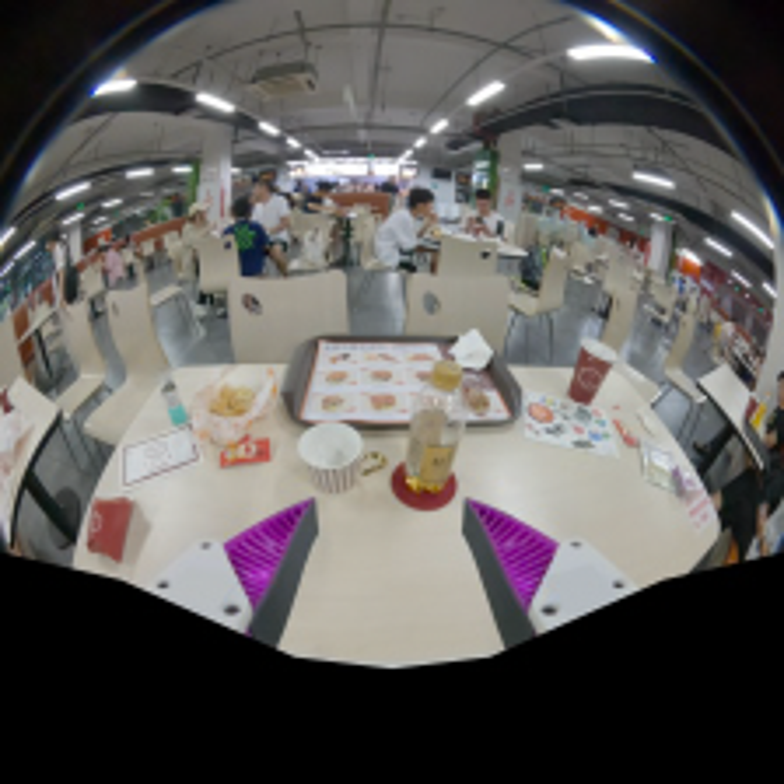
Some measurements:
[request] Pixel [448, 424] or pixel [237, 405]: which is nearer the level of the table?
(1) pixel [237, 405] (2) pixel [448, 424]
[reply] (1) pixel [237, 405]
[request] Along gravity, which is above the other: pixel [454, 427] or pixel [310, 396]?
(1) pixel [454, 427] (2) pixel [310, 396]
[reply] (1) pixel [454, 427]
